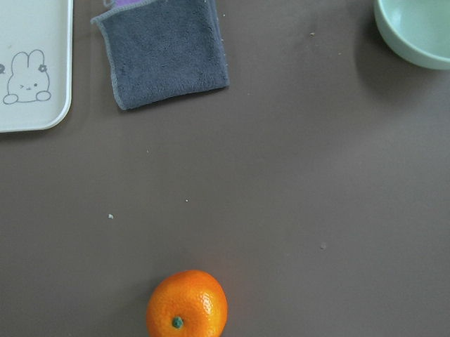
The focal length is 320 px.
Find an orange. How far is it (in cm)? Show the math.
Pixel: (188, 307)
Opposite edges: (148, 303), (226, 303)
Size in pixels = 226 − 148 = 78 px
Physical size ≈ 6.9 cm
Depth = focal length × physical size / size in pixels = 320 × 6.9 / 78 = 28.3 cm
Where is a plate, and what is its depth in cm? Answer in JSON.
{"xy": [35, 27], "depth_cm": 38.2}
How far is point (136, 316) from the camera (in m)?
0.330
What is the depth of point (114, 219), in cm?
34.5
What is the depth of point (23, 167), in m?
0.365
